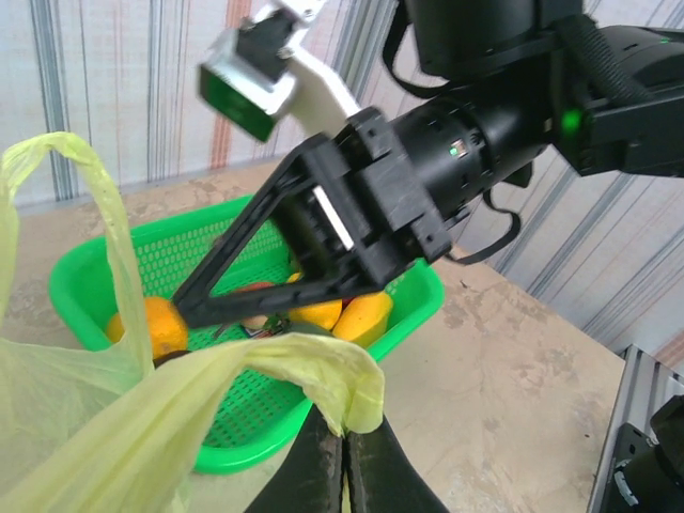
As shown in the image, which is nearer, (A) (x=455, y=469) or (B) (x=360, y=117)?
(B) (x=360, y=117)

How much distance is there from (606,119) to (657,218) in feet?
1.954

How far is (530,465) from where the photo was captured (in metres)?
0.466

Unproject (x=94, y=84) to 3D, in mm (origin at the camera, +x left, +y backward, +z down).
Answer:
(320, -543, -222)

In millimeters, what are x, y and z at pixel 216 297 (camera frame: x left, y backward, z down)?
(44, -153, 16)

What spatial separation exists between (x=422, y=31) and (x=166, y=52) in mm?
522

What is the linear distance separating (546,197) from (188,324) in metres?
0.731

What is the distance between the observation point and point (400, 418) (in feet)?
1.521

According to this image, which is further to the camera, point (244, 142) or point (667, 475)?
point (244, 142)

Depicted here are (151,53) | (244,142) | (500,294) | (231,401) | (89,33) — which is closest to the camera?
(231,401)

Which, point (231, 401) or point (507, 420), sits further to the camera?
point (507, 420)

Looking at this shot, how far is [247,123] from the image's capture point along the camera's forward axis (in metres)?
0.197

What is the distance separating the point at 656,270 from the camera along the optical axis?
0.662 metres

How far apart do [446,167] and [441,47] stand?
5.5 centimetres

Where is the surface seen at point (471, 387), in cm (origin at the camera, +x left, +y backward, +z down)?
(-17.1, -53.0, 17.1)

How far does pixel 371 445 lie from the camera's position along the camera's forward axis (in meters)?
0.075

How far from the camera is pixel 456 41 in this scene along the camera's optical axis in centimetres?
18.4

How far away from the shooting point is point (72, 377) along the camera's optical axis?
0.282 meters

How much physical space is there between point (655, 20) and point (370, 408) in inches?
29.63

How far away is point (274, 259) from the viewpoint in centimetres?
60.0

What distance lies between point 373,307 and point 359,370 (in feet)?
1.407

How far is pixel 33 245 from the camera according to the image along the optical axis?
0.495 meters

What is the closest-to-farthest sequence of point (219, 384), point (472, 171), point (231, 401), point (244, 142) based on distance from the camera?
point (219, 384)
point (472, 171)
point (231, 401)
point (244, 142)
